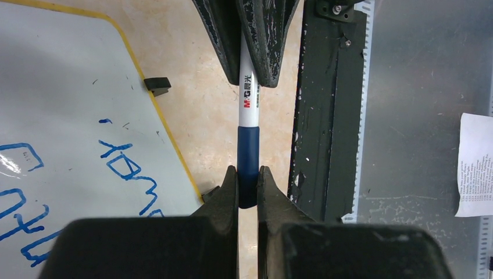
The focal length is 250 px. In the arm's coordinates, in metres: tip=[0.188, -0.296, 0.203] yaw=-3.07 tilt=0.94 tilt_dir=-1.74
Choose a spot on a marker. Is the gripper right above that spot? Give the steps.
Marker: at (249, 130)
Going straight down, the gripper lands at: (204, 158)
Error right in the picture ~ -0.009 m (measured parallel to the ground, though from here the point appears right of the landing spot)
Error up in the picture ~ 0.024 m
Picture right, in the arm's axes = (cos(yaw), sin(yaw)) = (cos(-3.07), sin(-3.07)) = (-0.997, -0.072)
Picture up, in the arm's axes = (-sin(yaw), cos(yaw)) = (0.072, -0.997)
Move = error right * picture right + error up * picture up = -0.009 * (-0.997, -0.072) + 0.024 * (0.072, -0.997) = (0.011, -0.023) m
New position = tip + move = (0.188, -0.296) + (0.011, -0.023) = (0.199, -0.319) m
Distance to move = sqrt(0.011**2 + (-0.023)**2) = 0.025 m
Lined up (within 0.02 m)? 0.025 >= 0.02, so no
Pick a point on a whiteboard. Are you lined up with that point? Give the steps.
Whiteboard: at (91, 165)
Going straight down, the gripper lands at: (204, 158)
Error right in the picture ~ -0.103 m
Error up in the picture ~ 0.000 m
Picture right, in the arm's axes = (cos(yaw), sin(yaw)) = (cos(-3.07), sin(-3.07)) = (-0.997, -0.072)
Picture up, in the arm's axes = (-sin(yaw), cos(yaw)) = (0.072, -0.997)
Move = error right * picture right + error up * picture up = -0.103 * (-0.997, -0.072) + 0.000 * (0.072, -0.997) = (0.103, 0.007) m
New position = tip + move = (0.188, -0.296) + (0.103, 0.007) = (0.291, -0.289) m
Distance to move = sqrt(0.103**2 + 0.007**2) = 0.103 m
Lined up (within 0.02 m)? 0.103 >= 0.02, so no
